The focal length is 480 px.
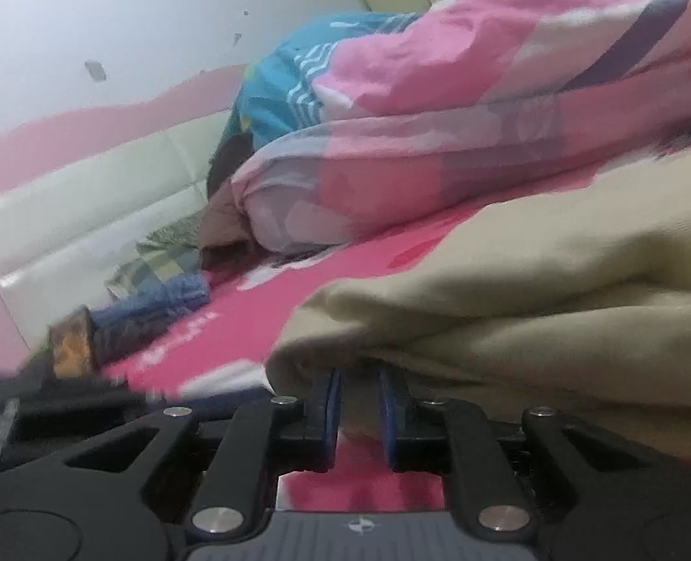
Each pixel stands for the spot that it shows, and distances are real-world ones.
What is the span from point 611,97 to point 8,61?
1.475 metres

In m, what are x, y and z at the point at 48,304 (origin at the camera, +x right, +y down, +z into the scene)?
(-0.713, 0.063, 1.020)

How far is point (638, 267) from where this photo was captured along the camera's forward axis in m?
0.101

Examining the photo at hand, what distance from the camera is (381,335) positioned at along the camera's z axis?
14.0cm

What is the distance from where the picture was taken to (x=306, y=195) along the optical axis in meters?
0.705

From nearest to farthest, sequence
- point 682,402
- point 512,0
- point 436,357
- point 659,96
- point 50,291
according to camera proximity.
point 682,402 < point 436,357 < point 659,96 < point 512,0 < point 50,291

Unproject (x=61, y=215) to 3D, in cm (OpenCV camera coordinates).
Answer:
(-72.2, -15.9, 108.9)

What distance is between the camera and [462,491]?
0.062 meters

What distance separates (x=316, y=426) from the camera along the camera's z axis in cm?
9.6

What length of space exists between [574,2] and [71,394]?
2.021 feet

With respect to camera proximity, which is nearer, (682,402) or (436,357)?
(682,402)

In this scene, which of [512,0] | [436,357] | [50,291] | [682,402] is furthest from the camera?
[50,291]

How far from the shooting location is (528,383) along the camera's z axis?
0.380 feet

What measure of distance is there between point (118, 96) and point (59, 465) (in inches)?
60.18

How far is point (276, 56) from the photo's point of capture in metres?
0.786

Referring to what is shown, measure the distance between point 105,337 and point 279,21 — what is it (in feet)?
5.659

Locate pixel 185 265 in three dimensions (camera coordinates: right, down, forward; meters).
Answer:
(-0.364, -0.033, 1.072)

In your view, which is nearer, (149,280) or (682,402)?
(682,402)

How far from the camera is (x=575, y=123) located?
18.21 inches

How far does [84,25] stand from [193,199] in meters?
0.710

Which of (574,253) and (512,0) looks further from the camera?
(512,0)

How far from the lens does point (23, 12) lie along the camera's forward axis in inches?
43.22

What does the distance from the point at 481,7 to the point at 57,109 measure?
119.4 centimetres
